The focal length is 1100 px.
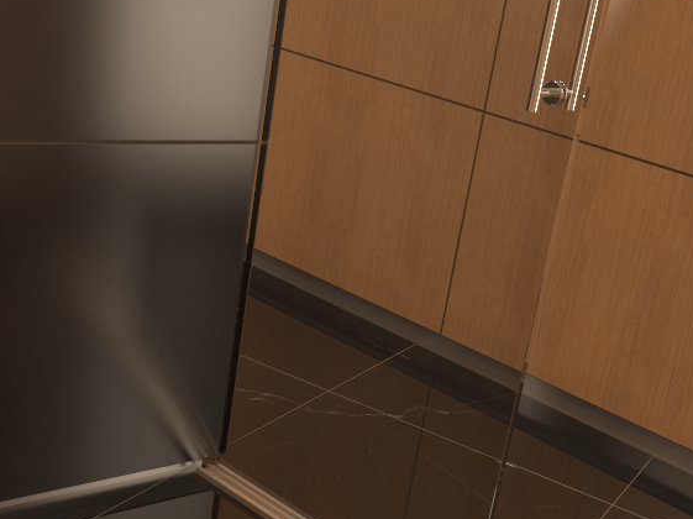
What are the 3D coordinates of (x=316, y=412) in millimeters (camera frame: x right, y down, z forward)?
(-72, 379, 2725)

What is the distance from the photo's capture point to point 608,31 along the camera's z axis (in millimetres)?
3374

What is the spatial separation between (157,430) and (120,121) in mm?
832

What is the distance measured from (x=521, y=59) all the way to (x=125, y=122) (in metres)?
0.91

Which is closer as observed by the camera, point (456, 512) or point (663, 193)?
point (456, 512)

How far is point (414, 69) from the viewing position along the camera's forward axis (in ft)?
7.80

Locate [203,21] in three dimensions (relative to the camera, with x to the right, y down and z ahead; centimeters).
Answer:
(-32, -54, 254)

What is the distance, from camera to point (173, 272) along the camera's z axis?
2729 millimetres

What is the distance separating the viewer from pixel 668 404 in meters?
3.40

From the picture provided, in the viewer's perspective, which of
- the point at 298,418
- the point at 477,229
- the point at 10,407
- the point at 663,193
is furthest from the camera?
the point at 663,193

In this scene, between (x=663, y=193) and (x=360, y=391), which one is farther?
(x=663, y=193)

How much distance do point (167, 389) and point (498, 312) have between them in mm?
968

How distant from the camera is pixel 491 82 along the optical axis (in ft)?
7.37

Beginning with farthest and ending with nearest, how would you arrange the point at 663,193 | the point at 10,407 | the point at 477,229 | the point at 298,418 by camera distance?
the point at 663,193 > the point at 298,418 > the point at 10,407 > the point at 477,229

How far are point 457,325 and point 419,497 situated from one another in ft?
1.44

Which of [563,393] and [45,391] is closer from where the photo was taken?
[45,391]

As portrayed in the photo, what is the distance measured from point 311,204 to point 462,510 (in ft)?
2.63

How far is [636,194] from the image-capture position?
11.1ft

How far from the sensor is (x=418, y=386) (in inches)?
98.0

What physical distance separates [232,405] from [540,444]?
3.59 ft

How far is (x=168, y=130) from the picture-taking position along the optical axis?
2586 millimetres

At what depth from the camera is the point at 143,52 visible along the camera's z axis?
248 centimetres

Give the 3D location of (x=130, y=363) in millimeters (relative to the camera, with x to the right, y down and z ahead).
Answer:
(-530, 258, 2746)
